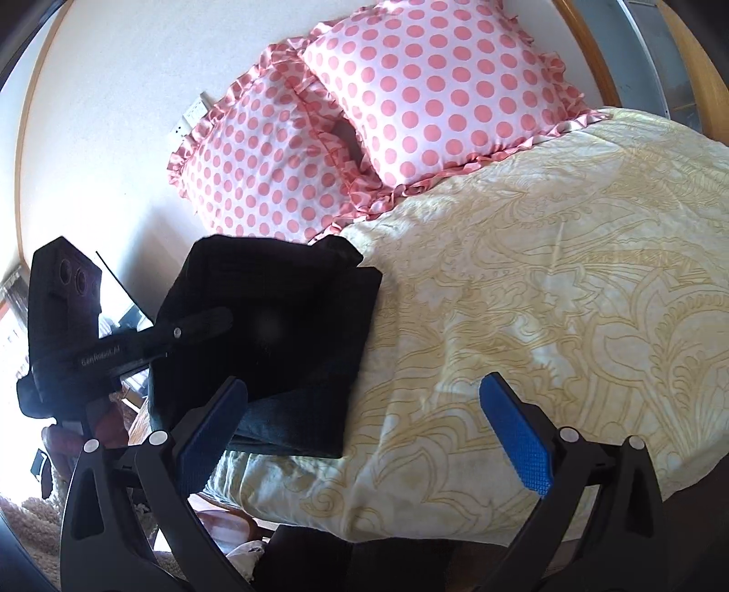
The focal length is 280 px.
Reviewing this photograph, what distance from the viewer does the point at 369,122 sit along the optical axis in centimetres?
41.6

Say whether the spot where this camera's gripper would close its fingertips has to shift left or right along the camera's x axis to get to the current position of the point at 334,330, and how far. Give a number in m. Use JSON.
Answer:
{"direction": "left", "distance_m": 0.024}

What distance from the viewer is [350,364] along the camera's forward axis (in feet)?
0.634

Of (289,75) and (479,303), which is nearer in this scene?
(479,303)

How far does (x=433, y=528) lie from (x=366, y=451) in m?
0.062

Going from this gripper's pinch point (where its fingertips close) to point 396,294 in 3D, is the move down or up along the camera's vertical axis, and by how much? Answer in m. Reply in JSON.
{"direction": "up", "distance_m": 0.038}

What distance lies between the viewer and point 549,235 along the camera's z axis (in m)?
0.183

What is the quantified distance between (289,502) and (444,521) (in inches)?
3.98

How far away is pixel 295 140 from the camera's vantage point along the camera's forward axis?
0.475 m

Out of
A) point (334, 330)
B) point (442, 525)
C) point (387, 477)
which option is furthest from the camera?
point (334, 330)

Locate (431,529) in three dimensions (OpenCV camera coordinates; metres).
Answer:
(0.031, 0.106, 0.092)

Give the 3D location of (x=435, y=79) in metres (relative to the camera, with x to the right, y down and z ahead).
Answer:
(0.108, -0.329, 0.323)

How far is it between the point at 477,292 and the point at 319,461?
6.20 inches

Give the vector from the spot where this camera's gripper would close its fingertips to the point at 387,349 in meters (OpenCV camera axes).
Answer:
(0.016, 0.001, 0.072)

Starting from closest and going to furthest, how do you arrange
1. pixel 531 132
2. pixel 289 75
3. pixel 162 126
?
pixel 531 132
pixel 289 75
pixel 162 126

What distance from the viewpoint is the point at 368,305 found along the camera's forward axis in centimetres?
23.0

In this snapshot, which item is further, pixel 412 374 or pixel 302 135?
pixel 302 135

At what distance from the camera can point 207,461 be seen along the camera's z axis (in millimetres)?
66

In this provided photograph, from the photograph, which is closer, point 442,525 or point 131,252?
point 442,525

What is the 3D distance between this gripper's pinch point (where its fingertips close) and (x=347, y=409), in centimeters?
6.1

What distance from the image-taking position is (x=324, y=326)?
0.219 metres

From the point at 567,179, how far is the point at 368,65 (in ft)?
1.148

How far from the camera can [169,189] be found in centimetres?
68.1

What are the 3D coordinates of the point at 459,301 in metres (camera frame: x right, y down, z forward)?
(0.068, 0.003, 0.193)

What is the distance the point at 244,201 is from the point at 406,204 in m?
0.361

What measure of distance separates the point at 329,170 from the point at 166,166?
0.557m

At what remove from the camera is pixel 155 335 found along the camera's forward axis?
4.97 inches
